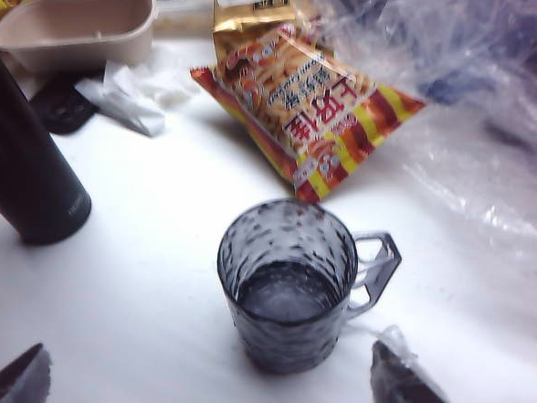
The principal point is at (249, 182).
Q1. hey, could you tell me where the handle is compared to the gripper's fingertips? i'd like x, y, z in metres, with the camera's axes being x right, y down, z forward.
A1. (0.091, 0.028, 0.179)

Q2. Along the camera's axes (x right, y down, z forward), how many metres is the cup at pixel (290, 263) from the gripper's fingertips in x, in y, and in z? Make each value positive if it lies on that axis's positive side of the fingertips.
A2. (0.038, 0.021, 0.203)

